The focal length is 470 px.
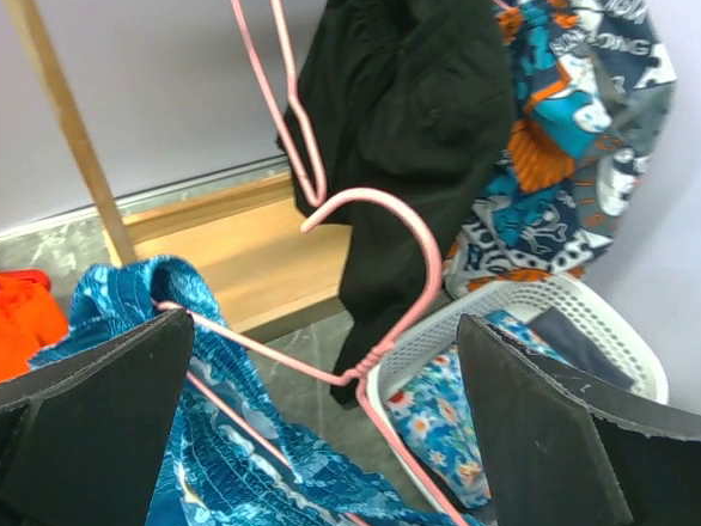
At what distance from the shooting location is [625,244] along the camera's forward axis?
672 mm

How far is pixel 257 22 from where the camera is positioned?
641 mm

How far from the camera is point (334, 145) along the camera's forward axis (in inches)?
23.92

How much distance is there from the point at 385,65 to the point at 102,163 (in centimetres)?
44.7

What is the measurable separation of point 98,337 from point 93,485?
234mm

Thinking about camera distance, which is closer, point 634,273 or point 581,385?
point 581,385

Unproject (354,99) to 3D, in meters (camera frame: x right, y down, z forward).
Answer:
(0.005, -0.193, 0.556)

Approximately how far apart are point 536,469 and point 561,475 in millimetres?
11

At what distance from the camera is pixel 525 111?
490 millimetres

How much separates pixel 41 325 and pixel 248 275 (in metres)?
0.263

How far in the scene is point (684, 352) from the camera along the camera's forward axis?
2.120ft

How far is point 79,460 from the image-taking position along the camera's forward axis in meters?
0.085

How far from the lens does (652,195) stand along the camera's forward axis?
61.4cm

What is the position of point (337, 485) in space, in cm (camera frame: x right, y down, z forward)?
(-0.8, 14.0, 29.1)

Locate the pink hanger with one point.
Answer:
(428, 265)

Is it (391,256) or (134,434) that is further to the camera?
(391,256)

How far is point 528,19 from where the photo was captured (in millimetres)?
464

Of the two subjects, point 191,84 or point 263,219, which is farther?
point 263,219
